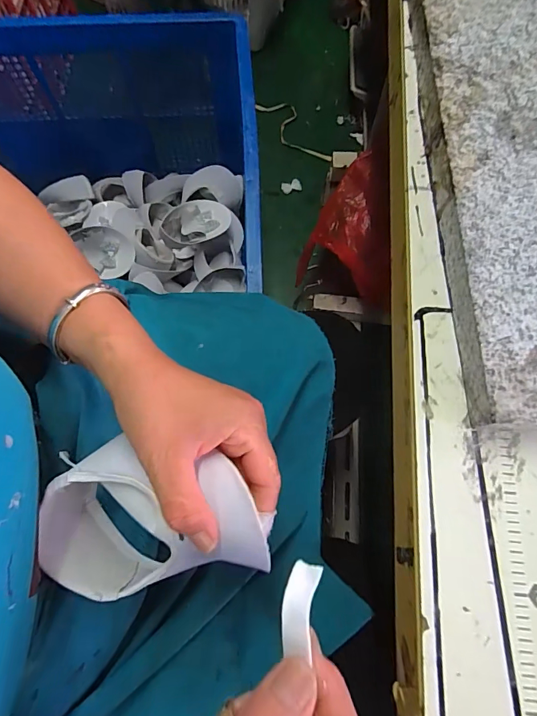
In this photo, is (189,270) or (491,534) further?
(189,270)

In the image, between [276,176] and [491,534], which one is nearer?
[491,534]

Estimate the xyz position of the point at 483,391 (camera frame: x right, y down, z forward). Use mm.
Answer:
(119, 17, 230)

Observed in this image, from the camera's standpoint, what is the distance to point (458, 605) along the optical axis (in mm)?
218

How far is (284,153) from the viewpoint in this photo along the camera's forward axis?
3.960ft

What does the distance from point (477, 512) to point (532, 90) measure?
0.293m

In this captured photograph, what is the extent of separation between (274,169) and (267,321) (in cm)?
86.7

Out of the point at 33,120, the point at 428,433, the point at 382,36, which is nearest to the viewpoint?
the point at 428,433

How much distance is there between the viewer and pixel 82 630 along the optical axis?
29.3 centimetres

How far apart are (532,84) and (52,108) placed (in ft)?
2.898

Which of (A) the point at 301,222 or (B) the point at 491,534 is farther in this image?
(A) the point at 301,222

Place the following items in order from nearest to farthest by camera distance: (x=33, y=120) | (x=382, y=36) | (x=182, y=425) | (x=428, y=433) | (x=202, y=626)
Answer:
1. (x=182, y=425)
2. (x=428, y=433)
3. (x=202, y=626)
4. (x=33, y=120)
5. (x=382, y=36)

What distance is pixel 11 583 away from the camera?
0.203 meters

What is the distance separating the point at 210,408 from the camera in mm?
226

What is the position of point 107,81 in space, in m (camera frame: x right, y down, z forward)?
(-0.318, -0.545, 0.771)

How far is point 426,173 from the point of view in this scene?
0.299 metres

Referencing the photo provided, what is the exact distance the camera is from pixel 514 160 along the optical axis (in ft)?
0.889

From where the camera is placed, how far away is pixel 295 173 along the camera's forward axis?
46.39 inches

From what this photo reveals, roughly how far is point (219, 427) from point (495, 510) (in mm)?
159

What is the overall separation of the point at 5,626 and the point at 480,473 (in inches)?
10.14

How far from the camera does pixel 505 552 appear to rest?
0.227 metres

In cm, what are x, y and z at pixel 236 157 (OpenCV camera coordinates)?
(-7.8, -47.5, 93.8)

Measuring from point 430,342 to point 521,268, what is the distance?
6.8cm
